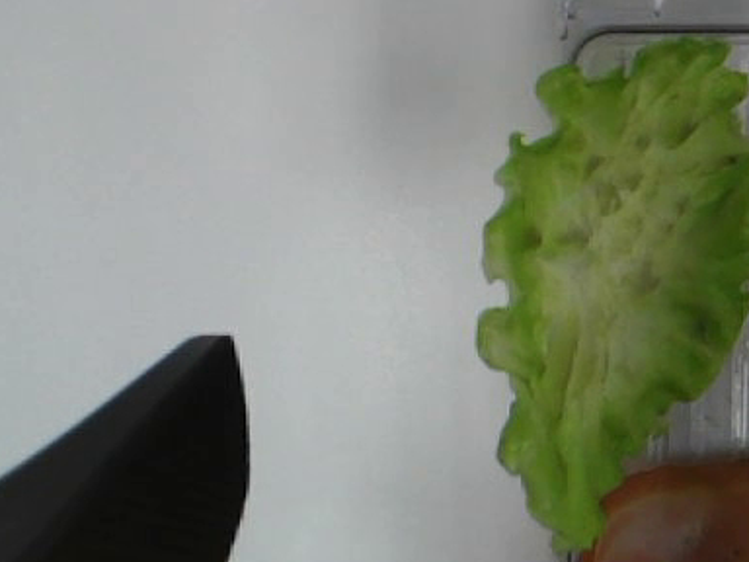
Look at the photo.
The side offset from the fingertips to the lettuce works out to 1in to the right.
The scene depth at the lettuce is 9in.
